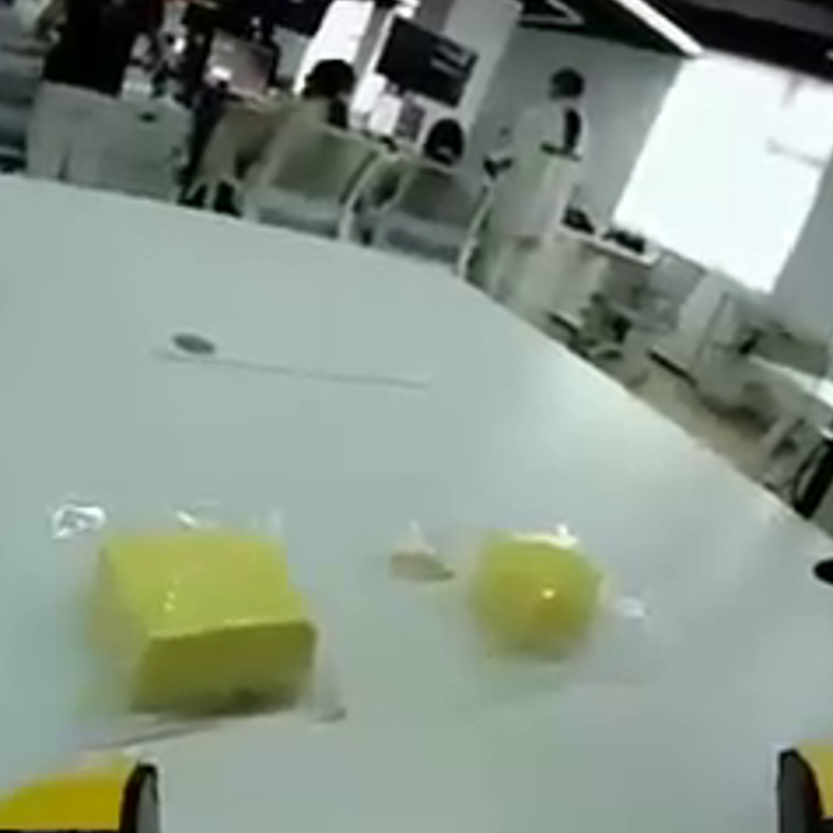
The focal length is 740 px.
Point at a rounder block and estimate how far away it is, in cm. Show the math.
Position in the image: (533, 593)
Edges: (470, 596), (603, 596)
Size in pixels = 603 − 470 = 133 px
Actual size ≈ 8.1 cm
Depth = focal length × actual size / size in pixels = 740 × 8.1 / 133 = 45.1 cm
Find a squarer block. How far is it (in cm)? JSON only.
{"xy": [204, 621], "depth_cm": 28.2}
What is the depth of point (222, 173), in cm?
286.4
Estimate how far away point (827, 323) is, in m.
4.726
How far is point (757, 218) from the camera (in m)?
5.117
